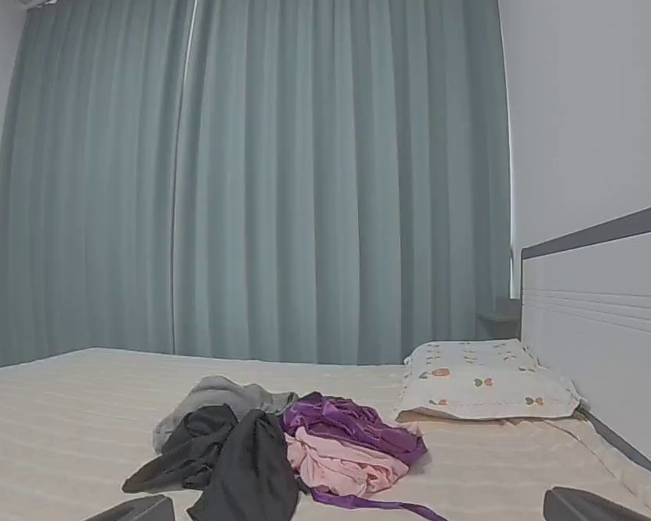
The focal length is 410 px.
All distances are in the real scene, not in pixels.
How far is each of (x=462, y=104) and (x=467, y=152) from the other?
0.242 metres

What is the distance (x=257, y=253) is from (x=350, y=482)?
156.5cm

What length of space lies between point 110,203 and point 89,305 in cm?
61.9

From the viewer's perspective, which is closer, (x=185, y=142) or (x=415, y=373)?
(x=415, y=373)

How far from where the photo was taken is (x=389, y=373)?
138.0cm

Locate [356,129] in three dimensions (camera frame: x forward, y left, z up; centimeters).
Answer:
(194.8, -14.7, 63.8)

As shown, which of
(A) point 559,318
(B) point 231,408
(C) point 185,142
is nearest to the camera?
(B) point 231,408

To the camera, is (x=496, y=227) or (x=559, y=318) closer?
(x=559, y=318)

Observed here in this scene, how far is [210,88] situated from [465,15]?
4.576 feet

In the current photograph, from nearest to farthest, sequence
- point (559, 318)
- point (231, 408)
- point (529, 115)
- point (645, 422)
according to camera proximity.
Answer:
point (645, 422) < point (231, 408) < point (559, 318) < point (529, 115)

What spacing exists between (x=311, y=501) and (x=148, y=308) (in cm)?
187.9

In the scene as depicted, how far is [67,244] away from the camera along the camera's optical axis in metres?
2.311

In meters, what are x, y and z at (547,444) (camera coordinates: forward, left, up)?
(0.688, -0.440, -0.360)

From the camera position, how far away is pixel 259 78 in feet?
6.804

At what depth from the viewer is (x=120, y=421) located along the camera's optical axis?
2.810 ft

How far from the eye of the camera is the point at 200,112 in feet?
7.055

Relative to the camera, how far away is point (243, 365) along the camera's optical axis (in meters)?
1.569

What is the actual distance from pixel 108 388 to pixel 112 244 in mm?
1330

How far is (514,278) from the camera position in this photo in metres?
1.699

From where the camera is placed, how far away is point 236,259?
2.051 meters

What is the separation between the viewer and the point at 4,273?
2454 millimetres

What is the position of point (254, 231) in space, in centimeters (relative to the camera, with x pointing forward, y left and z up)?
(203.5, 35.6, 14.9)

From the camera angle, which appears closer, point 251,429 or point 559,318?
point 251,429
